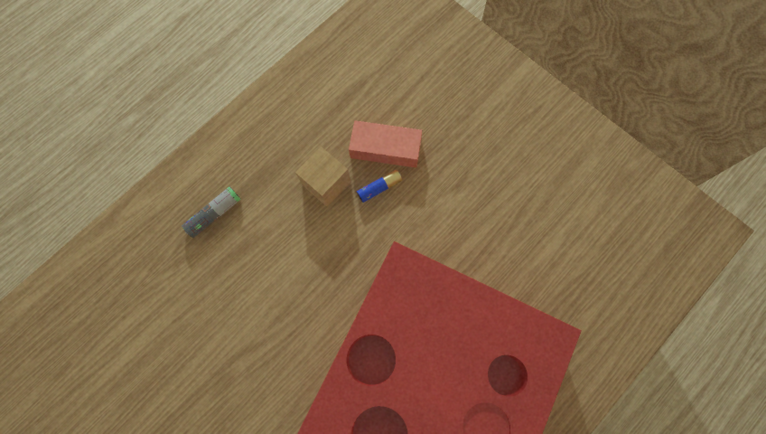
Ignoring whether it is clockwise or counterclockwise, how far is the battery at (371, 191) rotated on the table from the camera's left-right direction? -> 30 degrees
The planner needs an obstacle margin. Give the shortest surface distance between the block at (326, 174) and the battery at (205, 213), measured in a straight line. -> 6.7 cm
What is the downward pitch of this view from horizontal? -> 74 degrees
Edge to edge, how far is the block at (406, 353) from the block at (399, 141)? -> 10.2 cm
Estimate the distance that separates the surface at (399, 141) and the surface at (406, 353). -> 22.6 cm
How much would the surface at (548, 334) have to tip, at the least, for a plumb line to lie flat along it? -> 90 degrees
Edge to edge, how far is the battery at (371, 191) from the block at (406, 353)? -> 6.5 cm
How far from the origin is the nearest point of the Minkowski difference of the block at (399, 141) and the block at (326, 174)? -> 2.0 cm
